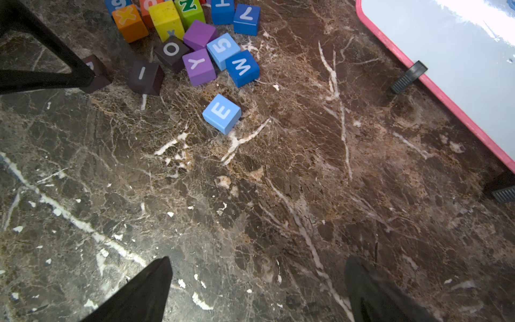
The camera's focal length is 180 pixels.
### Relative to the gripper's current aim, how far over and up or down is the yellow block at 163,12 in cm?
Left 10.6 centimetres and up 14.1 centimetres

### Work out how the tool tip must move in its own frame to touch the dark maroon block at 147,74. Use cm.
Left 12.2 centimetres, up 8.3 centimetres and forward 15.9 centimetres

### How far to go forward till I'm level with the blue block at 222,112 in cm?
13.1 centimetres

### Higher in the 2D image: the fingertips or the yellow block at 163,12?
The yellow block at 163,12

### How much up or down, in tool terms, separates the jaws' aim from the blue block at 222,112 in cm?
Up 5.0 centimetres

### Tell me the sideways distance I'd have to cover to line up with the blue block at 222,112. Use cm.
Left 3.5 centimetres

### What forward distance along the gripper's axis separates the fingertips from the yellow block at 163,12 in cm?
19.2 centimetres

